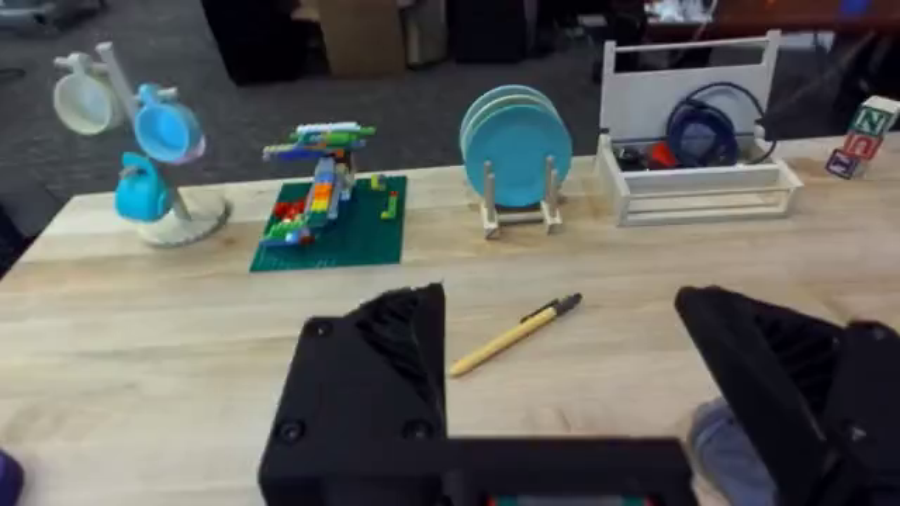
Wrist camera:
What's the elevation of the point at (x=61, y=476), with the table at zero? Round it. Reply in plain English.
It's 0cm up.
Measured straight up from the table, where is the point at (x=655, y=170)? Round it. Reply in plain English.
Its height is 3cm.
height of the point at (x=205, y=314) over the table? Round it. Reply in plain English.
It's 0cm up.
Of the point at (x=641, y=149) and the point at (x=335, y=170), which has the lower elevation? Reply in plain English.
It's the point at (x=641, y=149).
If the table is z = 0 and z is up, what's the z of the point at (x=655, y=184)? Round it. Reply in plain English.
It's 3cm up.
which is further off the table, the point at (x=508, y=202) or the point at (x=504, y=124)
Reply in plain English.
The point at (x=504, y=124) is higher.
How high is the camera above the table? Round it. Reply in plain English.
The camera is at 36cm.
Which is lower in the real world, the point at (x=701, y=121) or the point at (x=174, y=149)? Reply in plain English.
The point at (x=701, y=121) is lower.
